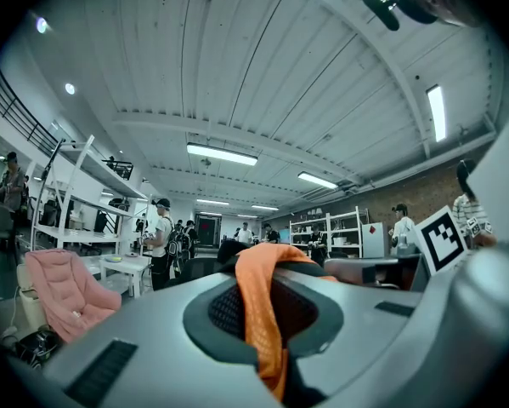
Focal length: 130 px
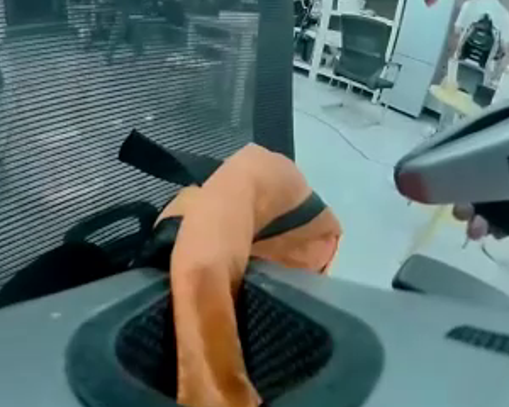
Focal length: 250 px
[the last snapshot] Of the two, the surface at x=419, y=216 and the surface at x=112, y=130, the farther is the surface at x=419, y=216.
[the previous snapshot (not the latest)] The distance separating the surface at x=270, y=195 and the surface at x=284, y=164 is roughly 1.76 meters.
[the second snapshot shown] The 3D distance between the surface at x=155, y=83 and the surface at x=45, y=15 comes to 0.12 meters.
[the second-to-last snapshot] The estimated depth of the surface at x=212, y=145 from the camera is 2.34 meters.
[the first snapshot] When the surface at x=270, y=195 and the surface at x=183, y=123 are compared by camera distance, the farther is the surface at x=270, y=195.
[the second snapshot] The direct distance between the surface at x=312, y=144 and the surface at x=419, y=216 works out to 0.96 meters.
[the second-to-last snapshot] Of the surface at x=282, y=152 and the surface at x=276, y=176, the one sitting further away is the surface at x=276, y=176.
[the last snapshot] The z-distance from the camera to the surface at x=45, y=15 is 0.12 meters.
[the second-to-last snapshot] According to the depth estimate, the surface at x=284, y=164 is 2.94 meters from the camera.
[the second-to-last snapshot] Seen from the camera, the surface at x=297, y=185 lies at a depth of 3.99 meters.
